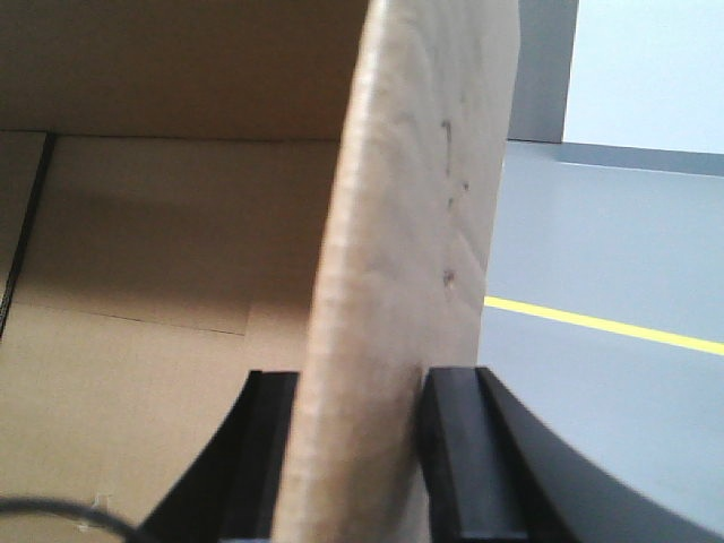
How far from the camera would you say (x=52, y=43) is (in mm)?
288

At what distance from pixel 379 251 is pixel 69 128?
0.39 m

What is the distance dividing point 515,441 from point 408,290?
3.4 centimetres

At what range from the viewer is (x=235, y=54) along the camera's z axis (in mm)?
266

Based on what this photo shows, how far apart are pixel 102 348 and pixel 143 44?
0.668ft

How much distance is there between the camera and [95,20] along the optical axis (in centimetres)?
26.3

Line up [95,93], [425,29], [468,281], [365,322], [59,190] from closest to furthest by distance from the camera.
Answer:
[365,322] < [425,29] < [468,281] < [95,93] < [59,190]

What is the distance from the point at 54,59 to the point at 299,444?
0.30 meters

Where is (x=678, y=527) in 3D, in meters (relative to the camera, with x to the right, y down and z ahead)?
(0.035, 0.030, 0.063)

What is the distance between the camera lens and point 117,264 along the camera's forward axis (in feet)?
1.29

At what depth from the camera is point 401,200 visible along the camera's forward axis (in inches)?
3.80

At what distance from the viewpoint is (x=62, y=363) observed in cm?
38.5

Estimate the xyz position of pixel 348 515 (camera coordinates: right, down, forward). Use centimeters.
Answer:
(-0.2, 3.6, 7.9)

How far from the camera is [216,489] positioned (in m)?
0.08

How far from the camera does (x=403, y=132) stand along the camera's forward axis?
95 mm

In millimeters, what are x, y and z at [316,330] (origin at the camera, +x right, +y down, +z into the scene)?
(-6, 11, 80)

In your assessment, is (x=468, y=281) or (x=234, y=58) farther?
(x=234, y=58)

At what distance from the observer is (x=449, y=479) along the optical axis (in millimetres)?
81

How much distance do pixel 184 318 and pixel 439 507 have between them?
0.31 meters

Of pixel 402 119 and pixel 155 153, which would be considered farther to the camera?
pixel 155 153

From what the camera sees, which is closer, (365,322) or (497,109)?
(365,322)

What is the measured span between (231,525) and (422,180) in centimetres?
6.7

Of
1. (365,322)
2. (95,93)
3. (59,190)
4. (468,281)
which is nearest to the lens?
(365,322)
